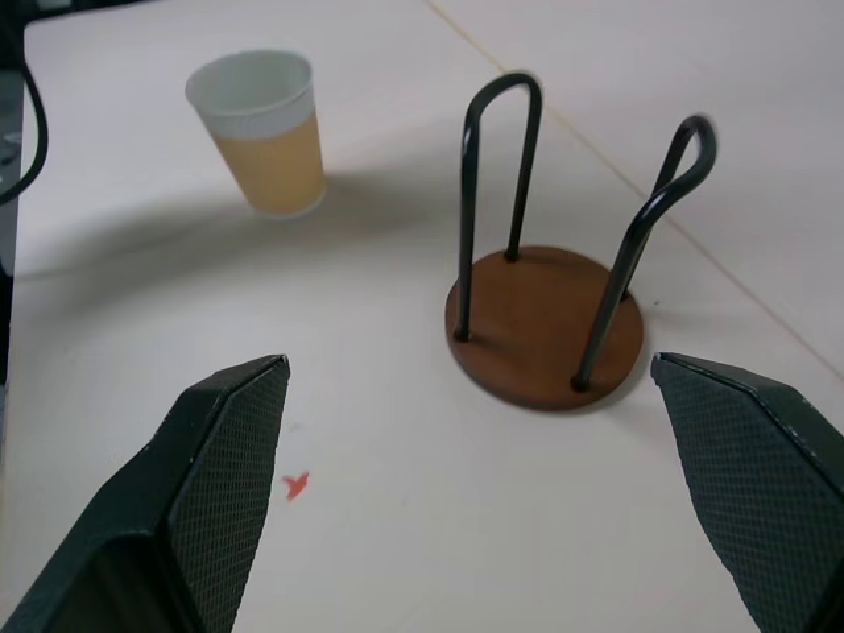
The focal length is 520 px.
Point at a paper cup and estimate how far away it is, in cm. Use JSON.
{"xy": [251, 98], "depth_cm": 33.6}
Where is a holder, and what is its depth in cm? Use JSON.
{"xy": [551, 342], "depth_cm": 27.1}
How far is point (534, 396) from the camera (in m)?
0.252
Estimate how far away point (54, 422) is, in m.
0.269
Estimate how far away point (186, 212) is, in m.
0.361
